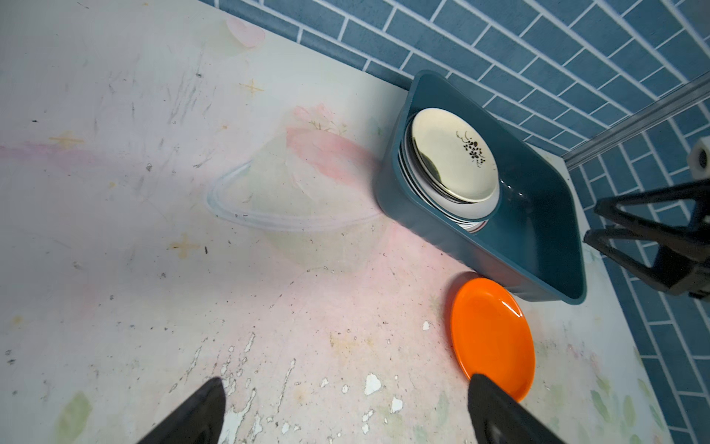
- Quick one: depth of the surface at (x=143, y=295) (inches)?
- ~8.5 inches
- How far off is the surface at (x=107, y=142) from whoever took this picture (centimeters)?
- ~24.2 centimeters
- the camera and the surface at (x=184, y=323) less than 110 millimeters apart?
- no
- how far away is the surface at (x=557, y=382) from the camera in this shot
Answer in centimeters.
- ~38.7 centimeters
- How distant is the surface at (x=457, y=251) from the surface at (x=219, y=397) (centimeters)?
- ~33.4 centimeters
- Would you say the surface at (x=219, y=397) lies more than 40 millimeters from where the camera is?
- yes
